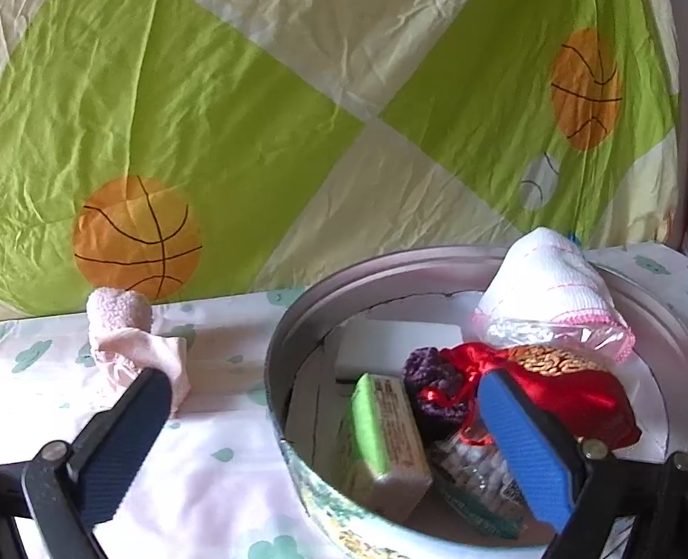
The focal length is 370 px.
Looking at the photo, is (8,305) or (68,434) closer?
(68,434)

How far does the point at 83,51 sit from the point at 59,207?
0.160 m

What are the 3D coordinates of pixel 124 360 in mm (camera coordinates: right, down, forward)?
(-157, 60, 229)

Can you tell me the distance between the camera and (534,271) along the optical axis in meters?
0.242

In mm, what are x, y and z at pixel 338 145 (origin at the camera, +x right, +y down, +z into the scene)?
(-4, -127, 337)

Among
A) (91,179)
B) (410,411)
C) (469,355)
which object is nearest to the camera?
(410,411)

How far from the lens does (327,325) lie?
0.909 feet

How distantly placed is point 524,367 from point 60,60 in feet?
1.416

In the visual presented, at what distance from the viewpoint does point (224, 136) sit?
0.989 ft

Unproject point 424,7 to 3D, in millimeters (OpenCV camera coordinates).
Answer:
(82, -260, 280)

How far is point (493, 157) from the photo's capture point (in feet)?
1.249

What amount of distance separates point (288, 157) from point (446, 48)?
0.639 ft

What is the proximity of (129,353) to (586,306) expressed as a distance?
0.316m

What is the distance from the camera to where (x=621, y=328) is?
7.29 inches

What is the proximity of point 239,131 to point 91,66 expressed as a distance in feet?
0.540

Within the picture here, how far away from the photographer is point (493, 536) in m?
0.127

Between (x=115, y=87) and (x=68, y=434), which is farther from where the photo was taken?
(x=115, y=87)

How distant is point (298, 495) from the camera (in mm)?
175

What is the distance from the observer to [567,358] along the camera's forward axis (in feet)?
0.452

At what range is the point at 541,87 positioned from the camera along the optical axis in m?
0.347

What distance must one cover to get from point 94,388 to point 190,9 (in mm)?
346

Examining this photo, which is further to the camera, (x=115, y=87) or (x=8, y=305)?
(x=8, y=305)

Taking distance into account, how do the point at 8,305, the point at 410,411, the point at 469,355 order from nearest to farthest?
1. the point at 410,411
2. the point at 469,355
3. the point at 8,305
